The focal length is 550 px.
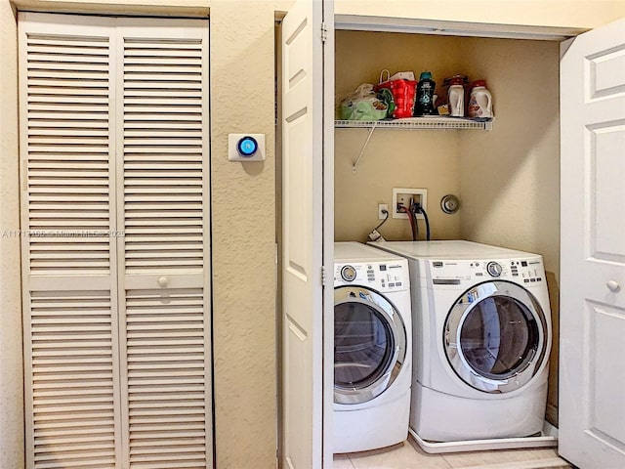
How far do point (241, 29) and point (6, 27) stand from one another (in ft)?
2.72

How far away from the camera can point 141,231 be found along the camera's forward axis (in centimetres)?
214

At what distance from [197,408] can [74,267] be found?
0.74 meters

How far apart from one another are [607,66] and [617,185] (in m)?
0.46

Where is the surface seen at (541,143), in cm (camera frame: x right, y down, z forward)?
(112, -45, 270)

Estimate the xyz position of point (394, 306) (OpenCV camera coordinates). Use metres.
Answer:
(0.35, 0.31, 2.40)

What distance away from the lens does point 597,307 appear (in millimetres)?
2246

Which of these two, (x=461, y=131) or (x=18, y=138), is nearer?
(x=18, y=138)

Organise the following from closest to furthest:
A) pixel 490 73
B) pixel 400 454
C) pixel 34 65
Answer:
1. pixel 34 65
2. pixel 400 454
3. pixel 490 73

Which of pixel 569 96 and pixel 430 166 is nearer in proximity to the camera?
pixel 569 96

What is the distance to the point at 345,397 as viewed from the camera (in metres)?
2.38

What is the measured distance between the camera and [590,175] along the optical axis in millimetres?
2260

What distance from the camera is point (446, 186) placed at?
3283 millimetres

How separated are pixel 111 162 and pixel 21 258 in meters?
0.50

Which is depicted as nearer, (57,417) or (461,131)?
(57,417)

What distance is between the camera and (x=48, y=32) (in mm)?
2055

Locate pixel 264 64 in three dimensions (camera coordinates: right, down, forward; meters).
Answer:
(-0.19, -0.65, 2.12)

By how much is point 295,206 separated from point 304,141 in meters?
0.27

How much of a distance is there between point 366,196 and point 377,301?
929 millimetres

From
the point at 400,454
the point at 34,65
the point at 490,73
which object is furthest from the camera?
the point at 490,73

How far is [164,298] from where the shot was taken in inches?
85.4

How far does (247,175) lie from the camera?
2146mm

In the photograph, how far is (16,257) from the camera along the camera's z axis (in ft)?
6.77
